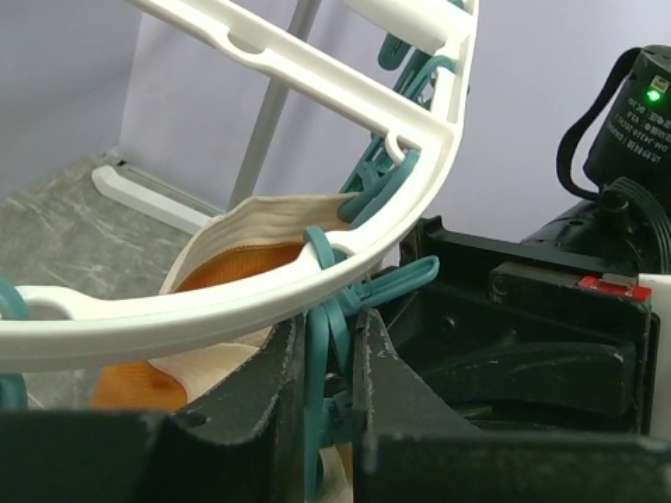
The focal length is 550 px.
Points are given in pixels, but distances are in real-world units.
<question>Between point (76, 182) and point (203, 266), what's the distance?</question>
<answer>60.2 cm</answer>
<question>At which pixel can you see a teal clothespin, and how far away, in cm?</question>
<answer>(331, 335), 12.5 cm</answer>
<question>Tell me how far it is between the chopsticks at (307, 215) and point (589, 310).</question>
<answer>The camera can't see the chopsticks from here.</answer>
